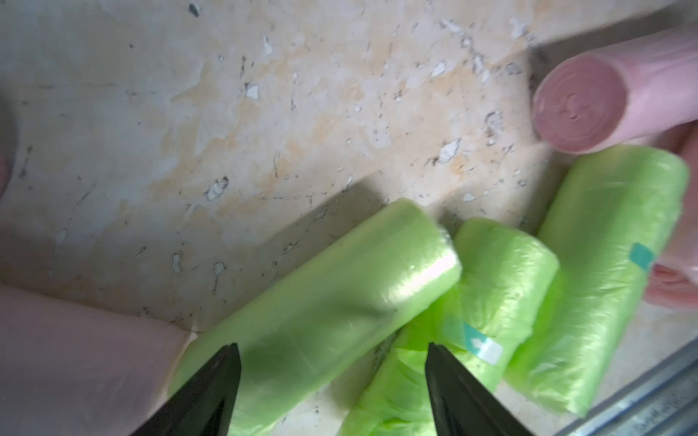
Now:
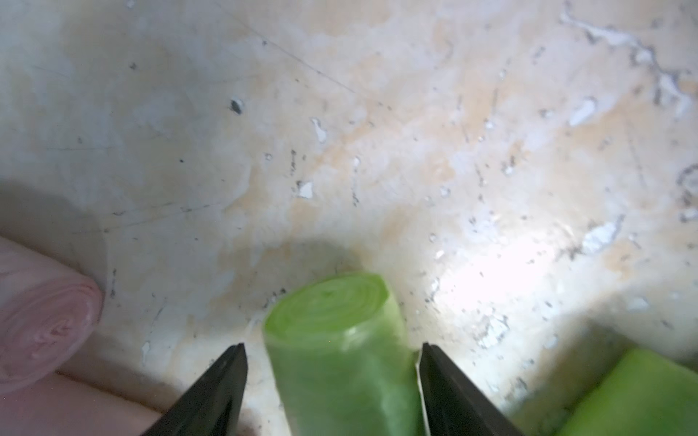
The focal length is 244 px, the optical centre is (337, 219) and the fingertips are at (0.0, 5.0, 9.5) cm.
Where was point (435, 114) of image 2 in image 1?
[352, 51]
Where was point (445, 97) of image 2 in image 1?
[359, 41]
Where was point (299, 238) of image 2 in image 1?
[244, 132]
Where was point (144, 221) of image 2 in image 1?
[78, 98]
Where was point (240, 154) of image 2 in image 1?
[194, 51]
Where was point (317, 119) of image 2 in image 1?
[266, 35]
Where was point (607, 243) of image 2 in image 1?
[452, 156]
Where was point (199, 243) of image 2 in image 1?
[142, 128]
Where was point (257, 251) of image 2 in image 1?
[203, 141]
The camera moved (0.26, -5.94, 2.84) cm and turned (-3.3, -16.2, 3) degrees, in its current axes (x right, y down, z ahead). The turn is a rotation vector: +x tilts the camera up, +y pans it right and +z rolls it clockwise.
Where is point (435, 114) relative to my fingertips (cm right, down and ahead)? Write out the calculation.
Same point in image 1: (352, 51)
Lens distortion: small, but non-square pixels can throw off triangulation
Depth by eye ≈ 9.8 cm
Right of the camera ≈ 4.0 cm
Down from the camera ≈ -4.0 cm
From the fingertips = (right, down, depth) - fingertips = (4.0, -4.0, 9.8) - (0.0, 5.0, 9.5) = (4.0, -9.0, 0.3) cm
Is that point where the fingertips would close? no
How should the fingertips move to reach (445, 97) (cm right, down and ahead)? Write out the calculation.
Same point in image 1: (359, 41)
Lens distortion: small, but non-square pixels can throw off triangulation
Depth by eye ≈ 9.7 cm
Right of the camera ≈ 4.3 cm
Down from the camera ≈ -4.6 cm
From the fingertips = (right, down, depth) - fingertips = (4.3, -4.6, 9.7) - (0.0, 5.0, 9.5) = (4.3, -9.6, 0.2) cm
Is that point where the fingertips would close? no
